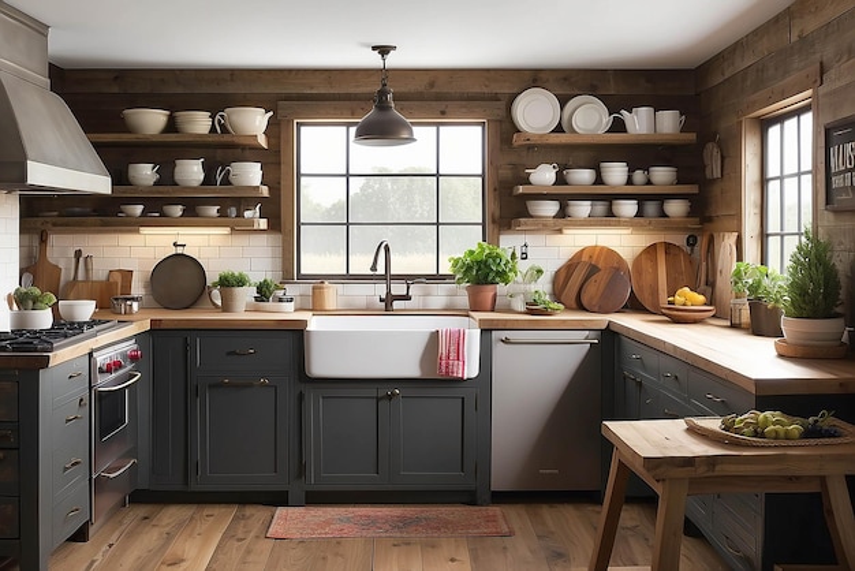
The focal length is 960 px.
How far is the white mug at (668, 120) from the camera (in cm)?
569.5
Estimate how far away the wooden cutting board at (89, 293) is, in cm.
581.6
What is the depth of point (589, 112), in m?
5.79
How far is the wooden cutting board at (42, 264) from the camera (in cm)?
580.9
